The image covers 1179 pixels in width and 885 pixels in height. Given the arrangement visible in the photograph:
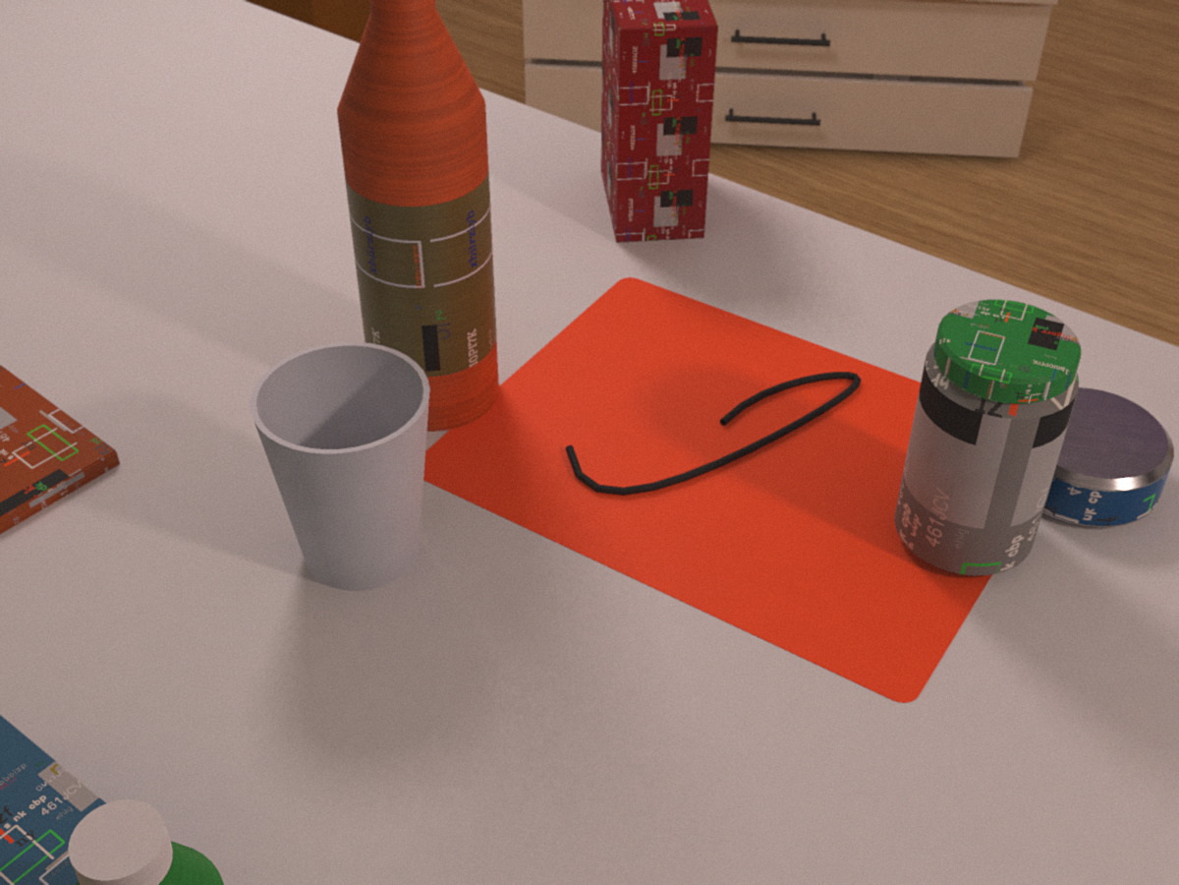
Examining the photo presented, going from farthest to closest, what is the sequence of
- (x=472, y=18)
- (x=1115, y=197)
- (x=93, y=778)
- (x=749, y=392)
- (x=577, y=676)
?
(x=472, y=18)
(x=1115, y=197)
(x=749, y=392)
(x=577, y=676)
(x=93, y=778)

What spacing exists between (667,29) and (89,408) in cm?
41.7

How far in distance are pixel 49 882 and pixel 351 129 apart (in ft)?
1.237

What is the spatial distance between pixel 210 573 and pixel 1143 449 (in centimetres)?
49.6

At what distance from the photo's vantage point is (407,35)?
68.8 centimetres

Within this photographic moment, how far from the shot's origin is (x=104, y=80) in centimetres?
115.8

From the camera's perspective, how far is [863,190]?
2430 millimetres

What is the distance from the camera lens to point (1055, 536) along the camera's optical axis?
2.497ft

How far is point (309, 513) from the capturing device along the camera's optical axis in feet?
2.257

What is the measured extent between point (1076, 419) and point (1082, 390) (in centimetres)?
2.7

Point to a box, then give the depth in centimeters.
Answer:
[657,116], 91.7 centimeters

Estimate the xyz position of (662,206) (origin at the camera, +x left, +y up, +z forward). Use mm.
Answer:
(-49, 159, 961)

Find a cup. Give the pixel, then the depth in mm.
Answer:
[351, 488], 670 mm

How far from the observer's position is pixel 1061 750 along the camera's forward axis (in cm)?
65.5

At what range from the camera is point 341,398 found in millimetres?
730

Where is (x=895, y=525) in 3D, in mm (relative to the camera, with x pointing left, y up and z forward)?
(-163, -44, 757)

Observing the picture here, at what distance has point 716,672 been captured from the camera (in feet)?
2.261

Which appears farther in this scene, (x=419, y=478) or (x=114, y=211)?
(x=114, y=211)

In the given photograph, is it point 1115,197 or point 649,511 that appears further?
point 1115,197
